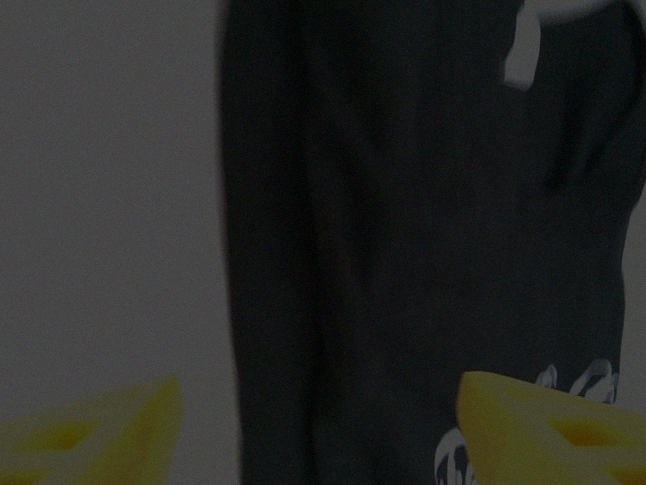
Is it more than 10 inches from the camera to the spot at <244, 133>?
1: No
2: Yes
1
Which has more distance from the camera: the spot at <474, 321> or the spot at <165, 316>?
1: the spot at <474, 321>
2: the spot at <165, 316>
1
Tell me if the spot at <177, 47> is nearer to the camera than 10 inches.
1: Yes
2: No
1
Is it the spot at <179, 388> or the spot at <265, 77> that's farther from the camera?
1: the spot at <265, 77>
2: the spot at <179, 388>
1
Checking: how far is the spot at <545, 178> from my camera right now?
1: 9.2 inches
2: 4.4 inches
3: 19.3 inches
1
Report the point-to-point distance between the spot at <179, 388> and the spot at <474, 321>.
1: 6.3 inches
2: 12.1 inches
1
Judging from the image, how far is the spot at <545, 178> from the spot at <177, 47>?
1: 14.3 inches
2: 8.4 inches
2
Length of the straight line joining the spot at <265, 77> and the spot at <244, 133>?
0.8 inches.
